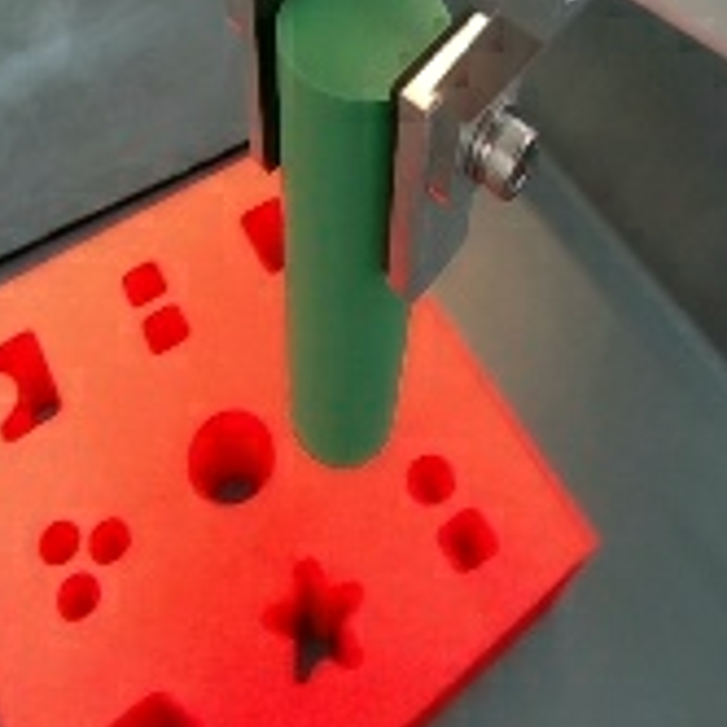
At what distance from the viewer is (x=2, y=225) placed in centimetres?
37.4

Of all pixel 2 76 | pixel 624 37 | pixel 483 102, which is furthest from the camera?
pixel 624 37

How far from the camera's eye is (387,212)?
0.13 metres

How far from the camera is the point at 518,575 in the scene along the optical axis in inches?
11.15

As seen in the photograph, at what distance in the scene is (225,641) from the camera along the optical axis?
258 millimetres

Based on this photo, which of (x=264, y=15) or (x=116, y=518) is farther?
(x=116, y=518)

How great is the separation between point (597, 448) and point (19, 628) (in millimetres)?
285

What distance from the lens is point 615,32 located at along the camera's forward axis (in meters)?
0.40

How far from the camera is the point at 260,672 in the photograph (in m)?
0.26

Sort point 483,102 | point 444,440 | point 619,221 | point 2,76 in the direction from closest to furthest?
1. point 483,102
2. point 444,440
3. point 2,76
4. point 619,221

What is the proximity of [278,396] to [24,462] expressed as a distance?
110 millimetres

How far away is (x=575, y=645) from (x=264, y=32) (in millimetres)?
273

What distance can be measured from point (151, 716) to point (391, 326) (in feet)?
0.56

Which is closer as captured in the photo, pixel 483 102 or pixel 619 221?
pixel 483 102

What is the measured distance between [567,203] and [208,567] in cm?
30.2

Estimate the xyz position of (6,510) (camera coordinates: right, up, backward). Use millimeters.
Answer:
(-145, -45, -269)

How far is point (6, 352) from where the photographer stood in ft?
1.00

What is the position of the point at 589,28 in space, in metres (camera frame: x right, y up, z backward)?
(0.136, 0.153, -0.418)

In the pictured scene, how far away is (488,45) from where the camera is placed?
0.362 feet

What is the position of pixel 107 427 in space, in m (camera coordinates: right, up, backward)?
(-0.112, -0.021, -0.291)

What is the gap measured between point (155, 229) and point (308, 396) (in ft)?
0.65

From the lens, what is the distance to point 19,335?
0.31 metres

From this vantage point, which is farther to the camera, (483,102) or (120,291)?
(120,291)
